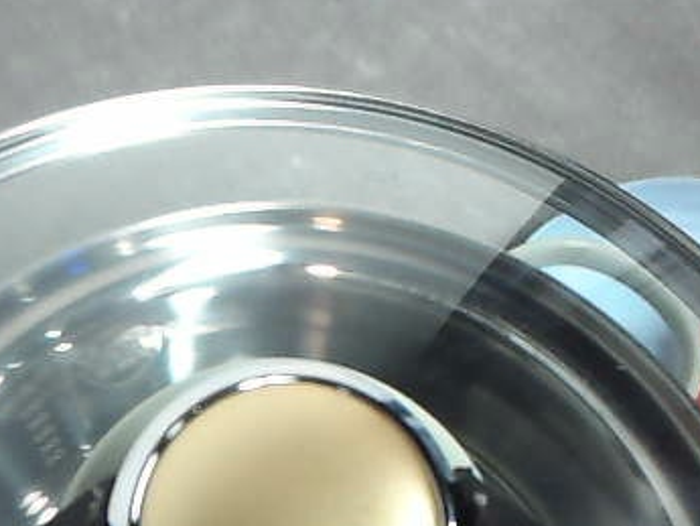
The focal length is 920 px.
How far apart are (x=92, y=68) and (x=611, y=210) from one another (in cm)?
38.0

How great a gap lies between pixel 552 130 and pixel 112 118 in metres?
0.355

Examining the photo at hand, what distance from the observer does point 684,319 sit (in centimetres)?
18.3

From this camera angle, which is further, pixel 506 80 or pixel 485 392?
pixel 506 80

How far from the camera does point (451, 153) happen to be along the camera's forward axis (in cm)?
19.4

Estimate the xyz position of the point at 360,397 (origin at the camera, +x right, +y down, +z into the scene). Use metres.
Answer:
(0.001, 0.017, 0.113)

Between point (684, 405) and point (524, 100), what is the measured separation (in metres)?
0.357

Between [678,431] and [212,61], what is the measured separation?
39.0cm

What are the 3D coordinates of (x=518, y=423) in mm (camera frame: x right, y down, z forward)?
(33, 32, 185)

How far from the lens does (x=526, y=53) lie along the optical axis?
0.534 m

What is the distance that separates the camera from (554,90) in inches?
20.43

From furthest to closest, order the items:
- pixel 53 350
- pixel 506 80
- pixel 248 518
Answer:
1. pixel 506 80
2. pixel 53 350
3. pixel 248 518

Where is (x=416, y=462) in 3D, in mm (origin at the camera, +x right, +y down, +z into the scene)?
(8, 24, 110)

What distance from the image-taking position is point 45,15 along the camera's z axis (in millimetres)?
524

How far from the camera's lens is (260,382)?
0.113 m

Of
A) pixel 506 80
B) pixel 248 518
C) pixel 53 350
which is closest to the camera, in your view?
pixel 248 518

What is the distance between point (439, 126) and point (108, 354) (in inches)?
3.23

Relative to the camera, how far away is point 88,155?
0.596 feet

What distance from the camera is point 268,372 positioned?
11.4 centimetres

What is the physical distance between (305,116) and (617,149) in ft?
1.112

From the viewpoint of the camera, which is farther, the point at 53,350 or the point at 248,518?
the point at 53,350

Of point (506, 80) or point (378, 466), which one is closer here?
point (378, 466)

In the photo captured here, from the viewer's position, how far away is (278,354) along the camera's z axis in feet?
0.614
